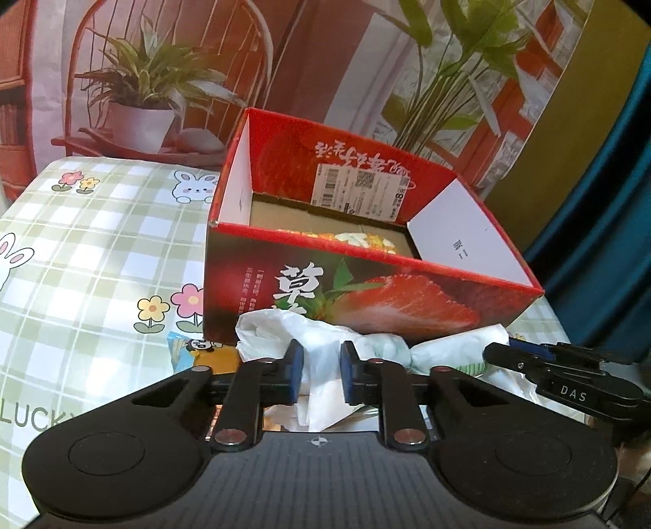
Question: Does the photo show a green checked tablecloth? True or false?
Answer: True

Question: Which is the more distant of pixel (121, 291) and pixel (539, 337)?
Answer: Pixel (539, 337)

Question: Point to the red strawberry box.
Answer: (366, 293)

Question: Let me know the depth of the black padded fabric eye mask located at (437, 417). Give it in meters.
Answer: Not in the image

